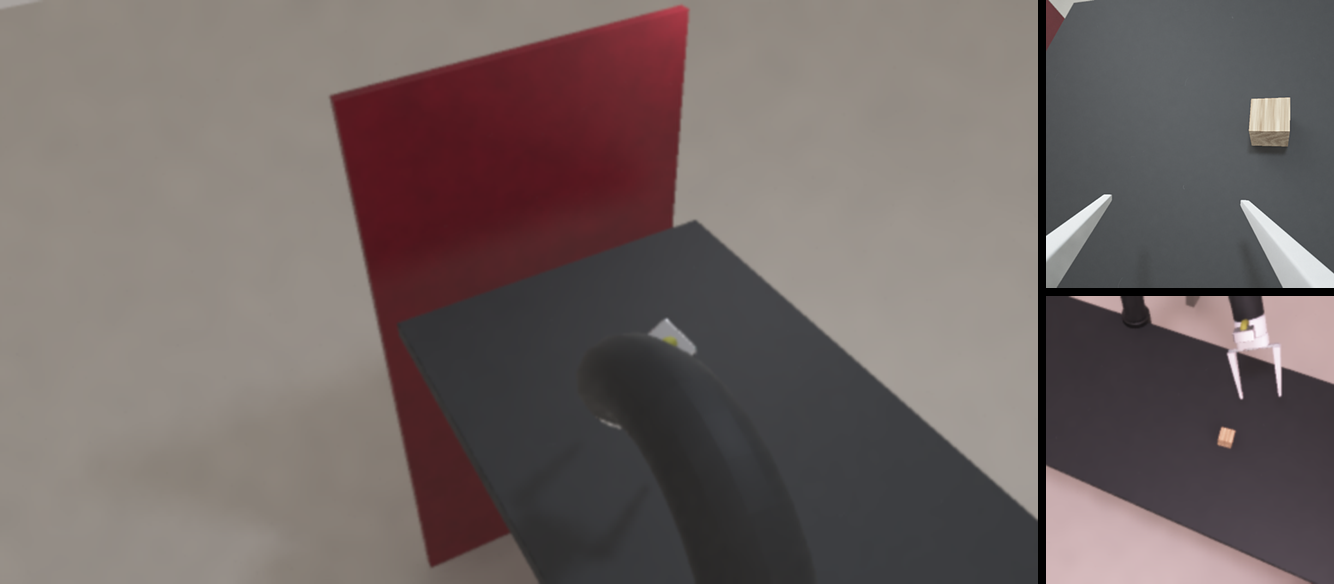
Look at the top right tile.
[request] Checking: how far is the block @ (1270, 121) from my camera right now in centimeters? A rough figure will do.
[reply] about 23 cm
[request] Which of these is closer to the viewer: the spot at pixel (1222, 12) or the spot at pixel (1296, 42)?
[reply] the spot at pixel (1296, 42)
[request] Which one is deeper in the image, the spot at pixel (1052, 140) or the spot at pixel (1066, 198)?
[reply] the spot at pixel (1052, 140)
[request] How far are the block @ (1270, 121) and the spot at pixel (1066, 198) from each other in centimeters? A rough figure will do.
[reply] about 26 cm
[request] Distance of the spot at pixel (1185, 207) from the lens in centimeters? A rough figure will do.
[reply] about 26 cm
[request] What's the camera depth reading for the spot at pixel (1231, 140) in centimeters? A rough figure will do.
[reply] about 27 cm
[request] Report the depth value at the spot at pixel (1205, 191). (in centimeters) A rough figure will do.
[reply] about 26 cm
